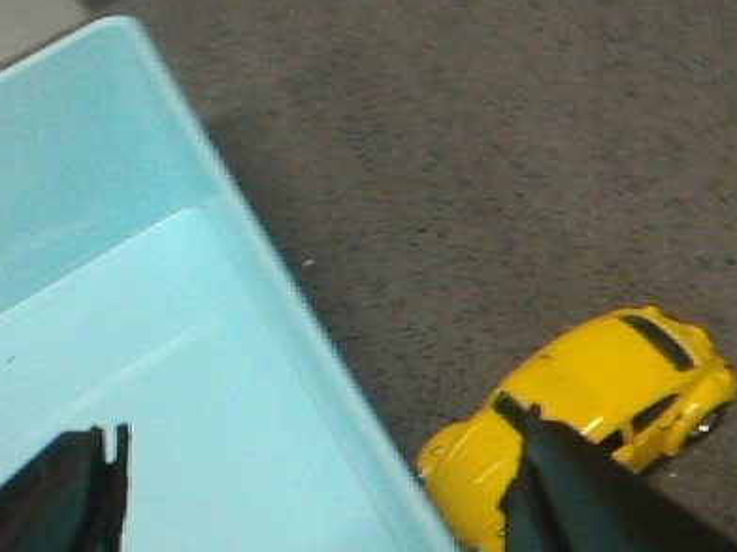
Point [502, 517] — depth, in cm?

27.6cm

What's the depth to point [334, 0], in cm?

48.7cm

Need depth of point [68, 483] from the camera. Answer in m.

0.097m

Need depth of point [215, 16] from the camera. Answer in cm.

50.5cm

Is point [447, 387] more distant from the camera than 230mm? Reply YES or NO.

YES

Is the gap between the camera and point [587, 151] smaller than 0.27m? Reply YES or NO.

NO

